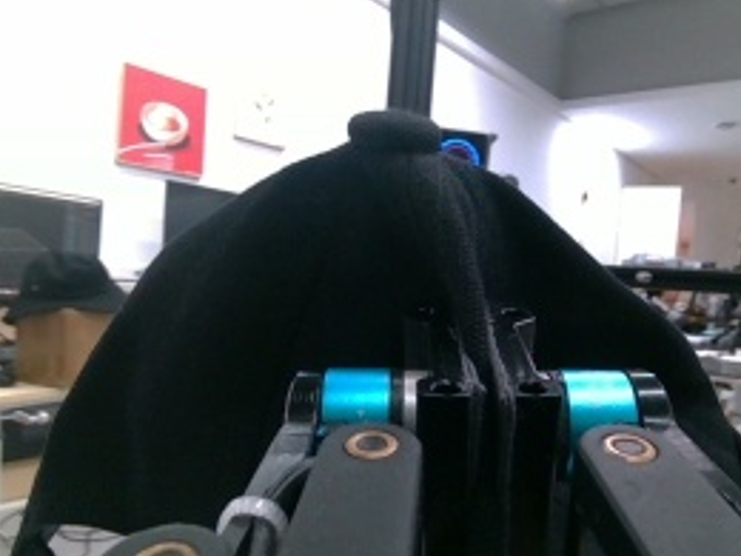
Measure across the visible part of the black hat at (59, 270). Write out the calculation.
Real size ≈ 13.6 cm
Edges: (57, 251), (63, 305)
Size in pixels = √((63 - 57)² + (305 - 251)²) = 54 px
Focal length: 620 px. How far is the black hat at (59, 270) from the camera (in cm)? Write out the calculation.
Depth = focal length × real size / size in pixels = 620 × 13.6 / 54 = 156.1 cm
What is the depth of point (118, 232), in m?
3.055
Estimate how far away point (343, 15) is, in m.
4.205
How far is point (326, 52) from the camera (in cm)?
411.8
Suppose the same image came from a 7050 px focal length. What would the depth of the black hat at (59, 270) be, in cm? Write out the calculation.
Depth = focal length × real size / size in pixels = 7050 × 13.6 / 54 = 1775.6 cm
